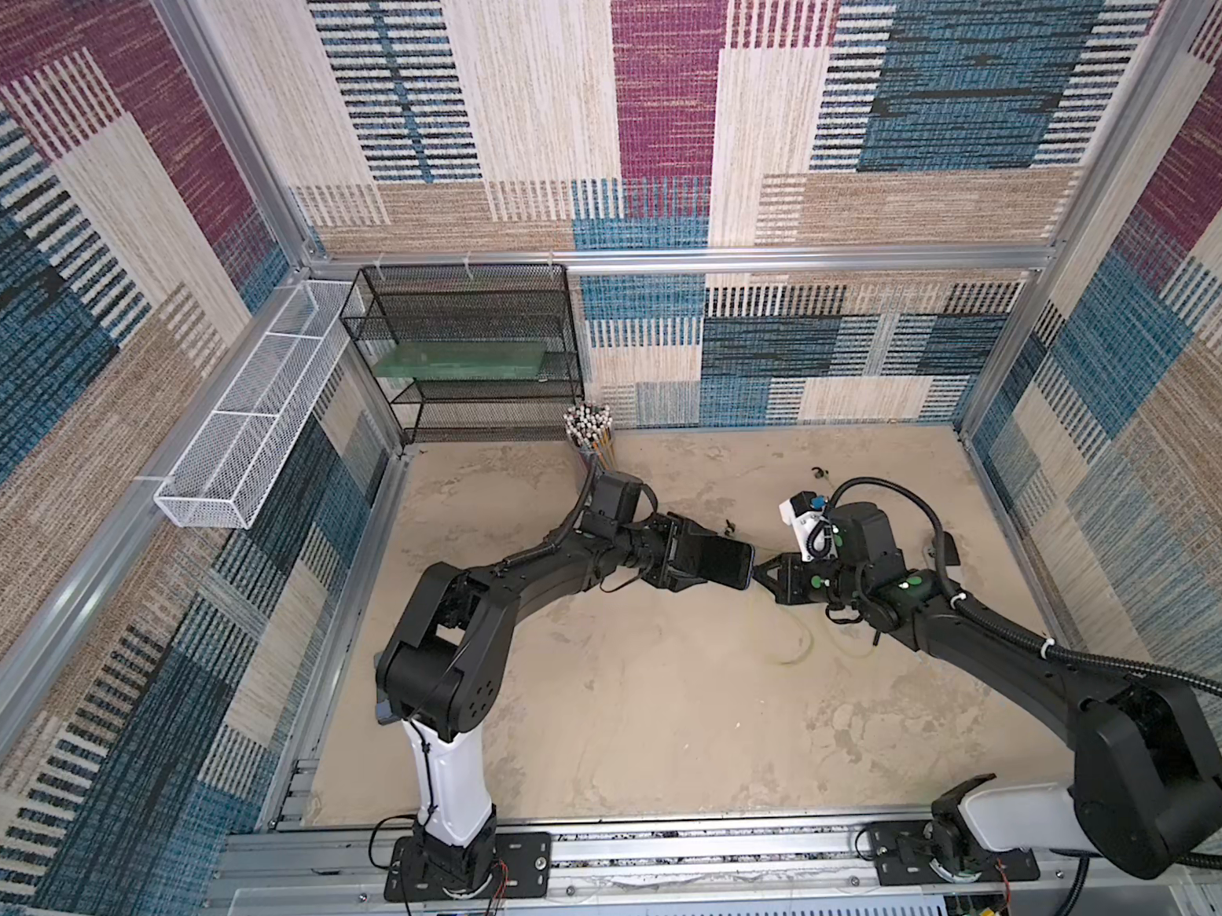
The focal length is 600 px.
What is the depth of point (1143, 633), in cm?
83.3
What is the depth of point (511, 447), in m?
1.215
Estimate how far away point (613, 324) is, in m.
1.080
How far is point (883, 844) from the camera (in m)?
0.756
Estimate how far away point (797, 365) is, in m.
1.159
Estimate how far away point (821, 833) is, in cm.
78.3
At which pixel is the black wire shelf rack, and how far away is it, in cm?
(482, 351), 108.5 cm
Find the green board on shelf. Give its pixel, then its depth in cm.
(398, 360), 104.0 cm
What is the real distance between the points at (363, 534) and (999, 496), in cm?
123.7
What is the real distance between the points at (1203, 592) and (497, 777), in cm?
93.8
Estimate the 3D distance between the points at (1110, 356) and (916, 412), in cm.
39.7
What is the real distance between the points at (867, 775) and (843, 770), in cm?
3.2
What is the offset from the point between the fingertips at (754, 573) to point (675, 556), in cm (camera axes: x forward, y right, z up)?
-2.3, -11.5, 2.8
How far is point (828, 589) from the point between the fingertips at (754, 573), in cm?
14.4
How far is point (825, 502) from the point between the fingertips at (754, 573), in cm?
15.4
